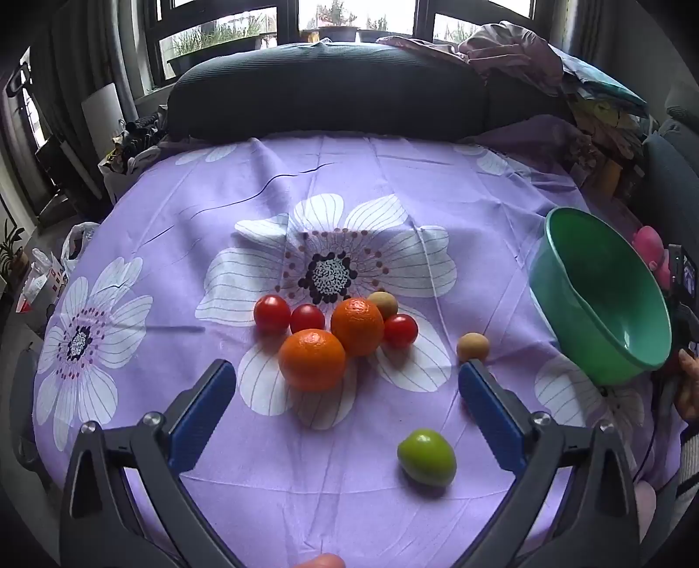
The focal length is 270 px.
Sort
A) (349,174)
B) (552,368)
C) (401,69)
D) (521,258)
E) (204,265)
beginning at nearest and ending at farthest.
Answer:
(552,368) < (204,265) < (521,258) < (349,174) < (401,69)

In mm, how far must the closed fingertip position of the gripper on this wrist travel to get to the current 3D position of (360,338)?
53

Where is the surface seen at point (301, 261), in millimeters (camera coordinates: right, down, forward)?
(-44, -22, 237)

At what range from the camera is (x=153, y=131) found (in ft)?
1.439

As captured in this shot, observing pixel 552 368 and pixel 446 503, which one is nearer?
pixel 446 503

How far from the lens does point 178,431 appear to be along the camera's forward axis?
0.197 feet

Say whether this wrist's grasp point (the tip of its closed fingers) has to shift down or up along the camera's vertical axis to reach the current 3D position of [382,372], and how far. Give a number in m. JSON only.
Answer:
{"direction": "down", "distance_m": 0.030}

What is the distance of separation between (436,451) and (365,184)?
30.7 cm

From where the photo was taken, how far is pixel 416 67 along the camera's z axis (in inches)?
16.21

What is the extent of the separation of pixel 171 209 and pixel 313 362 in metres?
0.322

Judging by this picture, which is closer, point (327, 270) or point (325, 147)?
point (327, 270)

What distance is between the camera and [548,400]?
15.0cm

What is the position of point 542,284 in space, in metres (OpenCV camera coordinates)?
(0.171, -0.001, 0.194)

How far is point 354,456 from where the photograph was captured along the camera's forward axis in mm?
148

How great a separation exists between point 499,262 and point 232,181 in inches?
14.60

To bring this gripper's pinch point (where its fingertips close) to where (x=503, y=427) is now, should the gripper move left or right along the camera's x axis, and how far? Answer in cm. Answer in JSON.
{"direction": "right", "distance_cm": 5.0}

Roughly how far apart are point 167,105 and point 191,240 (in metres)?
0.509

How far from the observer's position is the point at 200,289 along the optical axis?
0.212m

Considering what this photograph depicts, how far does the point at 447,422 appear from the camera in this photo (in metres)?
0.163

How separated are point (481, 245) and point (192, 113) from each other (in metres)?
0.634

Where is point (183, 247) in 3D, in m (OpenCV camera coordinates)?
(-0.192, -0.044, 0.263)

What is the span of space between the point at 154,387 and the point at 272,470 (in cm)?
11.5

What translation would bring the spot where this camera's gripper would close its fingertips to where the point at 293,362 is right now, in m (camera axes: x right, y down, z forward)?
(-0.035, 0.013, 0.030)

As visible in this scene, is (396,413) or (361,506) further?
(396,413)

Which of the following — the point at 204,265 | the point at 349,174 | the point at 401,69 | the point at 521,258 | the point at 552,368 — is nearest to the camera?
the point at 552,368

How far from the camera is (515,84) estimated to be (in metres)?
0.406

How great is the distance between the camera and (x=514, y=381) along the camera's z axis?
0.175 m
